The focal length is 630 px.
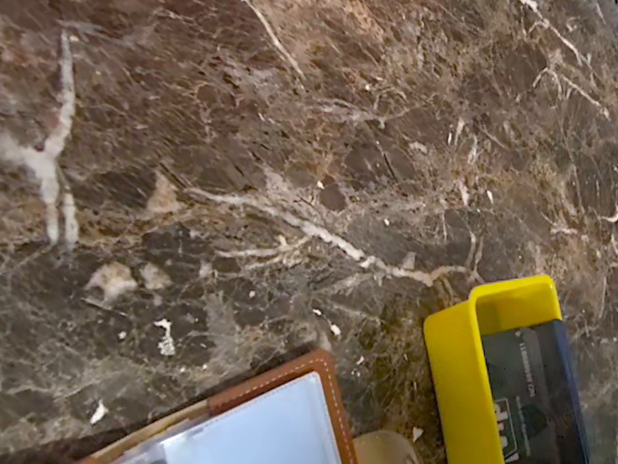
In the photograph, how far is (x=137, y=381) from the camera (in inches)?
9.47

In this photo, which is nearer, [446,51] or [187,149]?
[187,149]

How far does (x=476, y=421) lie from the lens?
0.303 meters

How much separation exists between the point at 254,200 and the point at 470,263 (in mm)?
156

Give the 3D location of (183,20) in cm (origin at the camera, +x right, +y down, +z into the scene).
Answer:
(-4.8, -8.3, 28.3)

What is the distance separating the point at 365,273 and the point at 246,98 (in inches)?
3.77

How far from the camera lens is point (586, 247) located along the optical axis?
19.70 inches

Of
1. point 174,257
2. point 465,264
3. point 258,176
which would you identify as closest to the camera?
point 174,257

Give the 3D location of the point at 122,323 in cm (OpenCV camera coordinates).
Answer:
(-5.9, 2.9, 24.1)

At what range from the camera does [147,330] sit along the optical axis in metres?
0.246

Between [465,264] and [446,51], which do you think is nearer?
[465,264]

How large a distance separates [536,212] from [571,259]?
0.057 m

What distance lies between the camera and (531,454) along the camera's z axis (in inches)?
12.50

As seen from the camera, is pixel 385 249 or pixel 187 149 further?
pixel 385 249

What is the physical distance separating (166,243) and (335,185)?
0.093 meters

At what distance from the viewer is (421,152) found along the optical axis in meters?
0.372

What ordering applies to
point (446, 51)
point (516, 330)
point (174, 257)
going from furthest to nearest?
point (446, 51) > point (516, 330) > point (174, 257)

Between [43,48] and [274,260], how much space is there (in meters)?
0.110

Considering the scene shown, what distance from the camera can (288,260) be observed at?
0.291 metres

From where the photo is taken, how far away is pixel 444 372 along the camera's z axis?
0.323 metres

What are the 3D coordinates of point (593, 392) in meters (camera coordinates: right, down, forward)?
(0.219, 0.117, 0.453)

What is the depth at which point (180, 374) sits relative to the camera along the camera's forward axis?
250mm

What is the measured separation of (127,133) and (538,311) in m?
0.242
